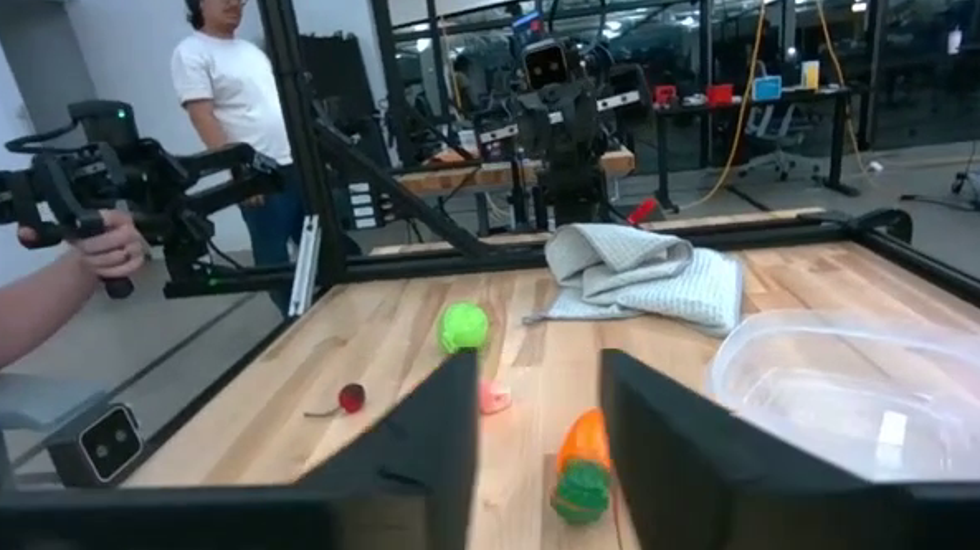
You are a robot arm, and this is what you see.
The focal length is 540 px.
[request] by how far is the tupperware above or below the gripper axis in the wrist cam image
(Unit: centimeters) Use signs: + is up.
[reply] -16
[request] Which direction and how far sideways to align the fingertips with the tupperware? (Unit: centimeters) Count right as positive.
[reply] 28
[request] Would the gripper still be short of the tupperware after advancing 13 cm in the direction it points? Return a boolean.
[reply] true
